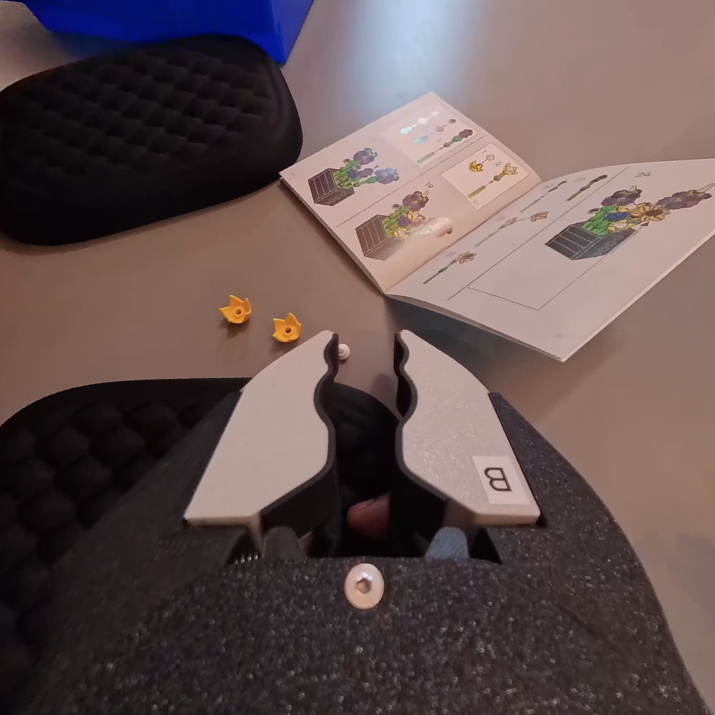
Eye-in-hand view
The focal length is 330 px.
From the camera's viewpoint, the farther of the open instruction booklet located at [531, 240] and the spot at [432, 1] is the spot at [432, 1].
Measured from the camera, the spot at [665, 103] is 20.7 cm away.
The depth of the blue bin located at [147, 1] is 20.8 cm.
From the viewpoint of this photo, the spot at [270, 436] is 8.1 cm away.
The spot at [479, 196] lies at roughly 18.6 cm from the camera.
From the lens, the spot at [261, 12] is about 20.0 cm away.
Between the spot at [576, 115] and the spot at [198, 452], the object deeper in the scene is the spot at [576, 115].
